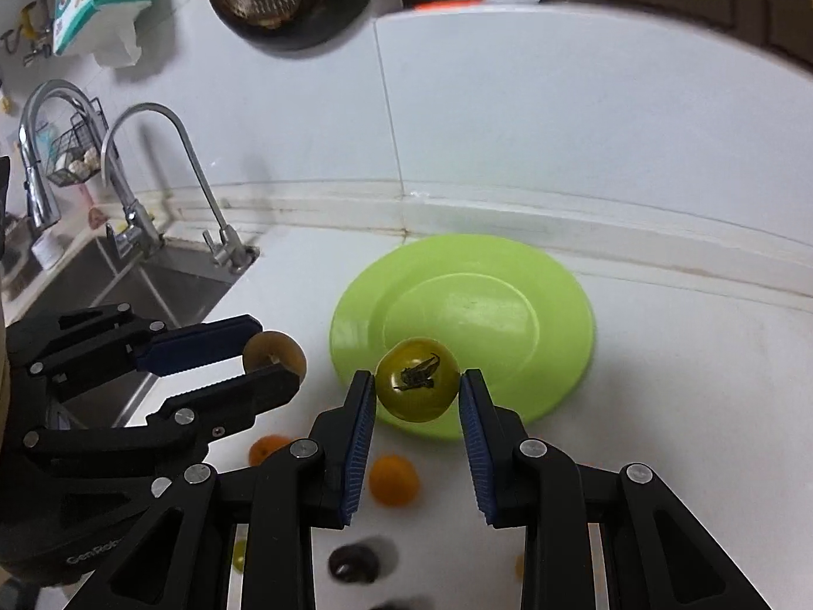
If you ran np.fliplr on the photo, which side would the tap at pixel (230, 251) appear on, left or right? right
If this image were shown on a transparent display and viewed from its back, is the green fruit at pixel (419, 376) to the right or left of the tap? left
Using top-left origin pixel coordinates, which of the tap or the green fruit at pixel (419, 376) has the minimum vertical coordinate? the tap
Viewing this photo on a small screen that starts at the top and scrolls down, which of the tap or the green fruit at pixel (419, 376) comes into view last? the green fruit
